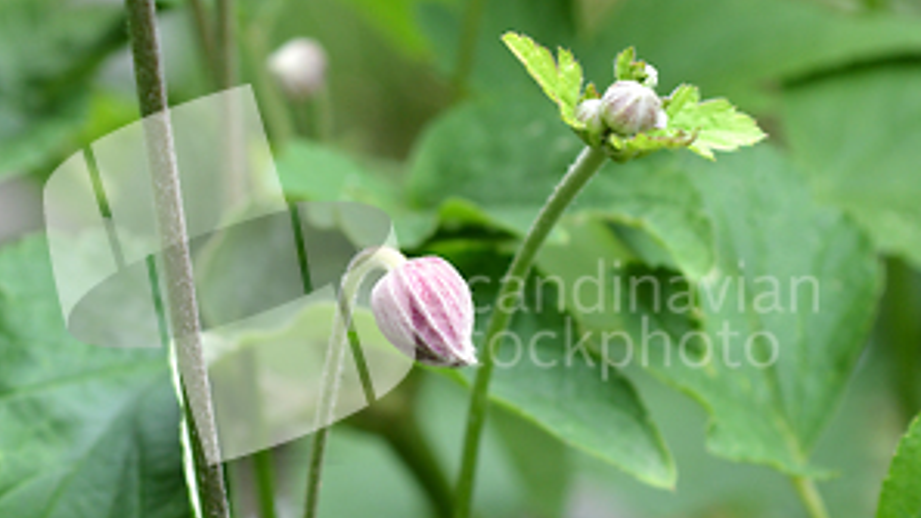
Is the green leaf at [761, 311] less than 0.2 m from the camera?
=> nope
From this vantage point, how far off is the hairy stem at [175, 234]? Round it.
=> approx. 0.33 m
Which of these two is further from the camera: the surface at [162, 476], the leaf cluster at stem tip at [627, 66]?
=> the surface at [162, 476]
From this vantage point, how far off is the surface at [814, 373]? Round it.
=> approx. 0.44 m
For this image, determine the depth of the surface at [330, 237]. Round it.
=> approx. 0.42 m
